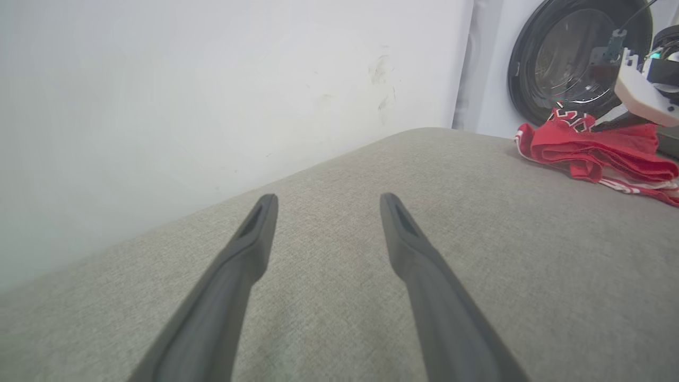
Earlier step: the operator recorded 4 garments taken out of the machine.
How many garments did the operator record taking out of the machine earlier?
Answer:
The operator recorded 4 garments taken out of the machine.
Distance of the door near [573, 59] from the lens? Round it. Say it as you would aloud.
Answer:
eighty-eight centimetres
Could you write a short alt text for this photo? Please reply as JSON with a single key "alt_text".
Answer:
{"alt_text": "Two gripper fingers over a grey surface, with red fabric and a round dark machine door in the background"}
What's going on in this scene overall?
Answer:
A gripper's two dark fingers reach out over a mostly empty grey surface beside a pale wall. At the right, a piece of red and white fabric lies near a white and dark robotic-looking device, with a round door like a washing machine's behind it.
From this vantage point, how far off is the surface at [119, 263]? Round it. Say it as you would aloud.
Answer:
twenty-one centimetres
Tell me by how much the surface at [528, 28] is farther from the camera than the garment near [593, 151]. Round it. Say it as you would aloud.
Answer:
fifty-seven centimetres
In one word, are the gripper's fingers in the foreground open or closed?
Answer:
Open
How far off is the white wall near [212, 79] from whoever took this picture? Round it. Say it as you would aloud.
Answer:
forty centimetres
